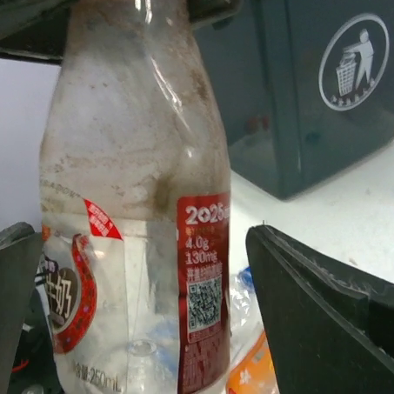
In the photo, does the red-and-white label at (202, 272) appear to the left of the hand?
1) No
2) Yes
1) No
